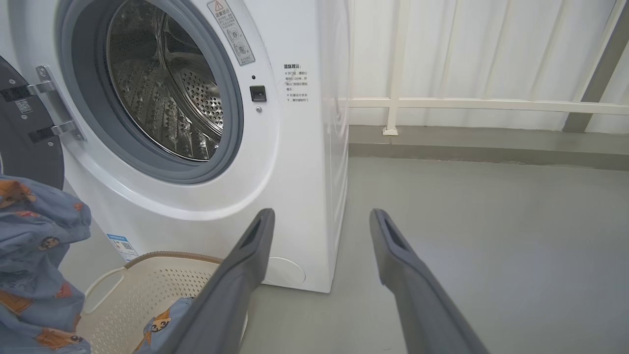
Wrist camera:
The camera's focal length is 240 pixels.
The camera's distance to point <178, 104> comes out to 649 millimeters.
The range from the camera to point <411, 273> is 71 millimeters.
From the camera's viewpoint, the farther of point <290, 128> and point <279, 185> is point <279, 185>.
The distance separating point <451, 109> and point <411, 273> is roughly 1270 millimeters.
